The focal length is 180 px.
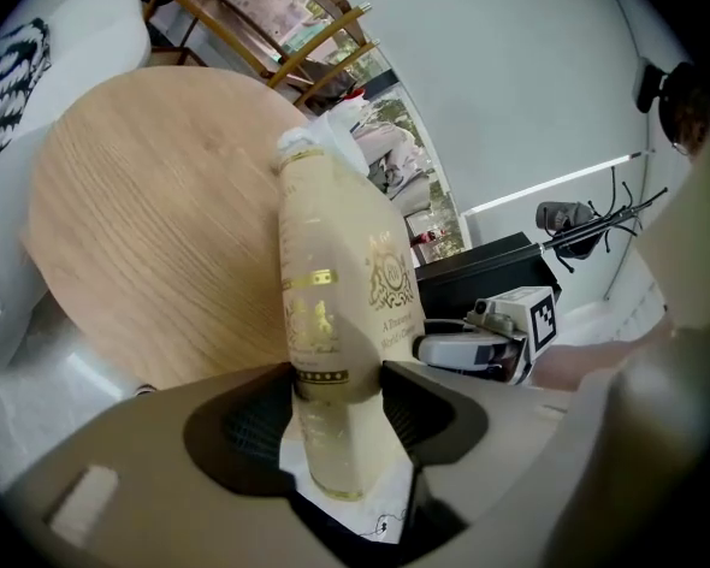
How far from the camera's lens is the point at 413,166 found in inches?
28.52

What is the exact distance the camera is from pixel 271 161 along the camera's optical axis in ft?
0.629

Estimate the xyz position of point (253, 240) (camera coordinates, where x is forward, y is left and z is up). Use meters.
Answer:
(0.151, 0.095, 0.041)

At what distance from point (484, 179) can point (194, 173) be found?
119.6cm

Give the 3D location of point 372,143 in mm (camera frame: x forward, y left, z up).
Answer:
(624, -82, 571)

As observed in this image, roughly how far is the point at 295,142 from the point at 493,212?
4.024ft

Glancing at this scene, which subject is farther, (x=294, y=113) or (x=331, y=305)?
(x=294, y=113)

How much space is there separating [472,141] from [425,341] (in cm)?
105.4

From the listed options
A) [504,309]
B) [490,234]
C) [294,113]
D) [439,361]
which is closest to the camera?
[439,361]

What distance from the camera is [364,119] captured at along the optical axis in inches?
23.24

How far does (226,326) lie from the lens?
11.5 centimetres

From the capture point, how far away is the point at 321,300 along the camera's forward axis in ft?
0.280

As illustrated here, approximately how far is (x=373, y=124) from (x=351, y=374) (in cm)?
90.6

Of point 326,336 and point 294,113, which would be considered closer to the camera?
point 326,336

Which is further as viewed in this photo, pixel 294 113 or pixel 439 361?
pixel 294 113

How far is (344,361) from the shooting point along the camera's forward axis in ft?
0.280

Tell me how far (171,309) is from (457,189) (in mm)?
1187

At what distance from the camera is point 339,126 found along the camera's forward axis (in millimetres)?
200

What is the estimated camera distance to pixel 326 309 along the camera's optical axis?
0.085 meters

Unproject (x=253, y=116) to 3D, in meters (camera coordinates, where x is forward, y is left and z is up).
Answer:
(0.175, 0.142, 0.243)

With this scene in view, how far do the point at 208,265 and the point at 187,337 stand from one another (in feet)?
0.182

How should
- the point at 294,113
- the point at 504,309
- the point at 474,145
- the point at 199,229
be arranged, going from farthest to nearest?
the point at 474,145
the point at 294,113
the point at 504,309
the point at 199,229

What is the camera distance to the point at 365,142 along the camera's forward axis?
628 mm
